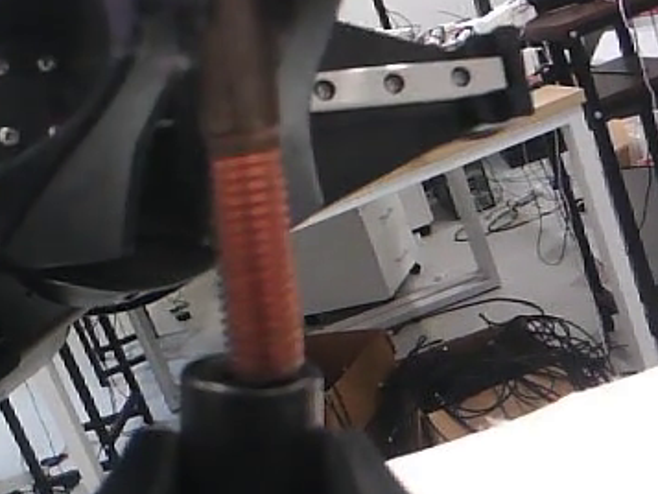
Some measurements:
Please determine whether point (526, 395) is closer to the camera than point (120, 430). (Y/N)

Y

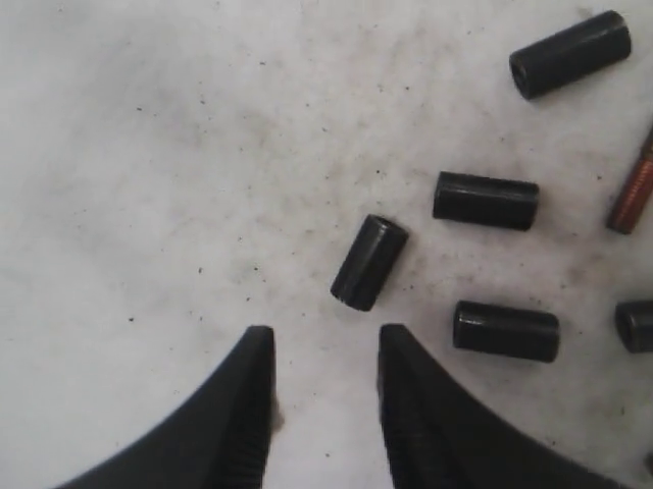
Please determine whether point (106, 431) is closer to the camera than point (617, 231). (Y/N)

N

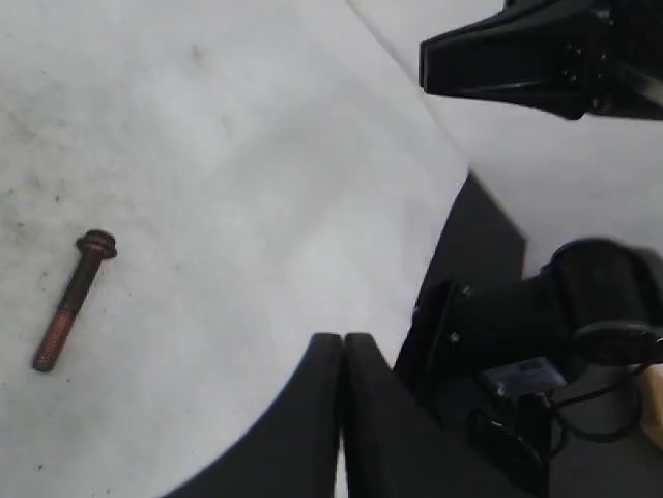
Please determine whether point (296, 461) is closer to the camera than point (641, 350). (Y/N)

Y

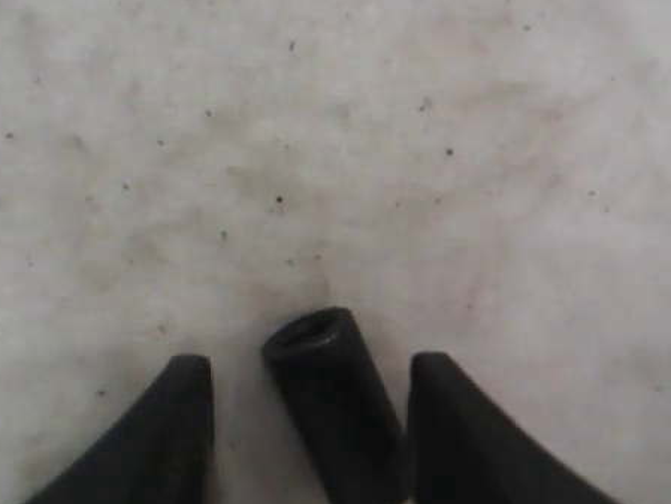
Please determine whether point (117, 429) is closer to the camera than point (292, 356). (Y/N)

Y

